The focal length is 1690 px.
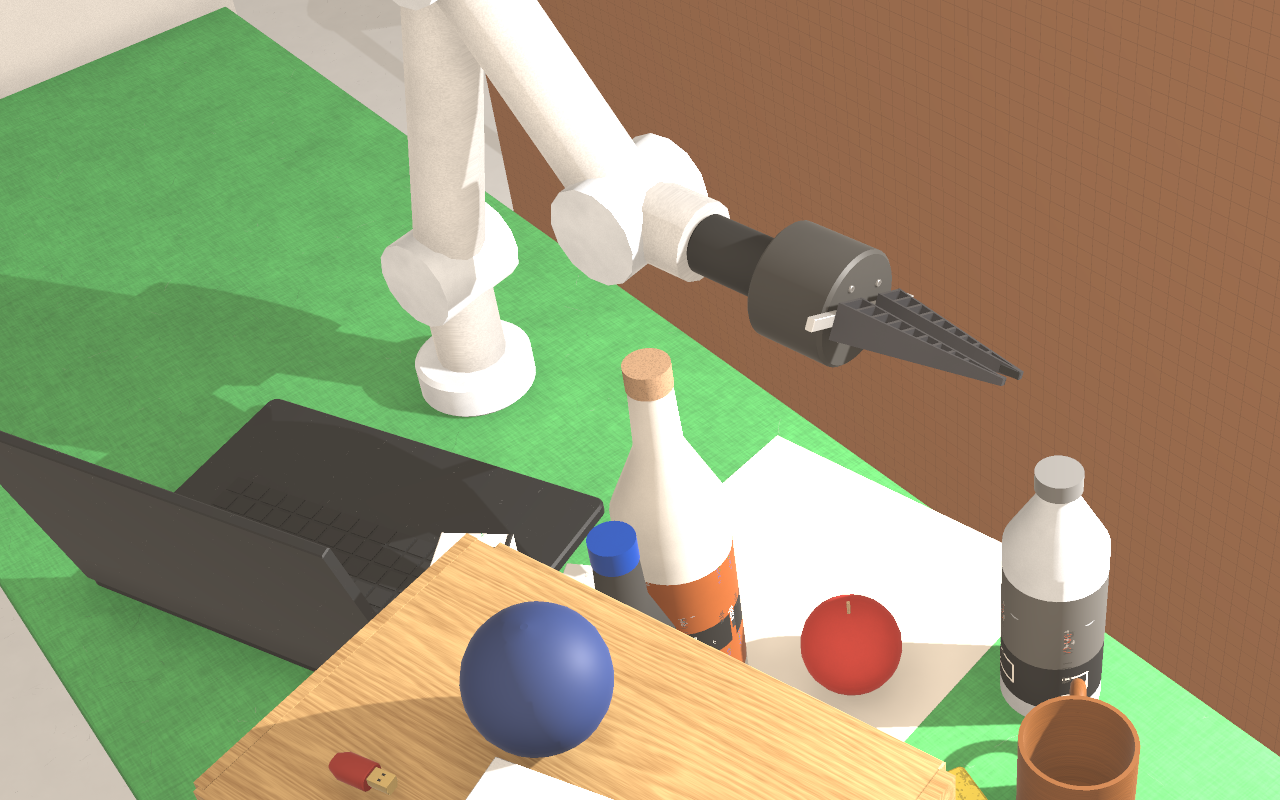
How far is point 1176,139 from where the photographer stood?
1.41m

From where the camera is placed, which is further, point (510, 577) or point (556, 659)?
point (510, 577)

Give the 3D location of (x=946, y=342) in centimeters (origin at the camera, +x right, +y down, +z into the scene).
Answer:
(19.8, -3.7, 109.6)

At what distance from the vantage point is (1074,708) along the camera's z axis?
1.05m

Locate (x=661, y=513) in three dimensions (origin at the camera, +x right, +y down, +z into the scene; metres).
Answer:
(0.013, 0.070, 1.049)

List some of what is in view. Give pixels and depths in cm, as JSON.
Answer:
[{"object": "ball", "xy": [536, 679], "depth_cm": 76.1}]

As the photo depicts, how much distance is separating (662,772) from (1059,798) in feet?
1.08

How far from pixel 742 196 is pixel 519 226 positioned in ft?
1.42

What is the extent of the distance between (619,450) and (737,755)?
0.63 metres

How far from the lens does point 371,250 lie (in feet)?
5.54

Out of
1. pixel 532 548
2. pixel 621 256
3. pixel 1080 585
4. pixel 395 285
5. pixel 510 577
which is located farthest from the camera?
pixel 395 285

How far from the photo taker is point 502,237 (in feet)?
4.62

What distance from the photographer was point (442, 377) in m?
1.46

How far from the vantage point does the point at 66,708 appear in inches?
84.21

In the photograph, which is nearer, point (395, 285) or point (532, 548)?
point (532, 548)

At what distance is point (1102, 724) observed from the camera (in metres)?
1.05

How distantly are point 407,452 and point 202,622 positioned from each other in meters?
0.23

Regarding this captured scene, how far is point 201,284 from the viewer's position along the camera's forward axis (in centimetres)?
168.1
